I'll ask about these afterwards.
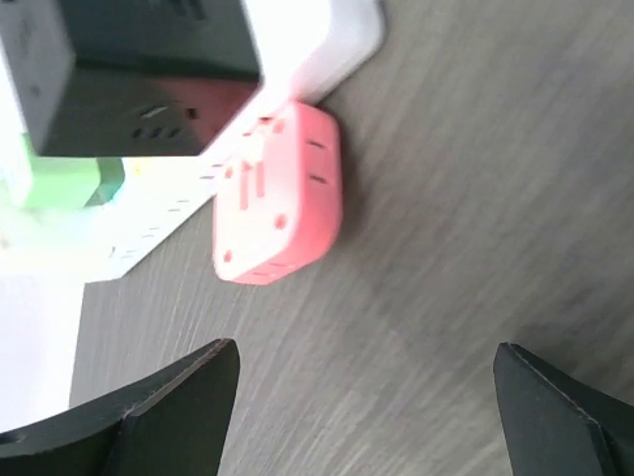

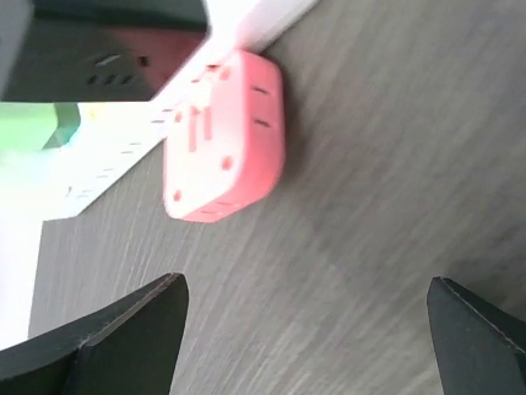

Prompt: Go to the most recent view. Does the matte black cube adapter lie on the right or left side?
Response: Left

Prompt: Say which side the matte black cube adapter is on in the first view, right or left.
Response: Left

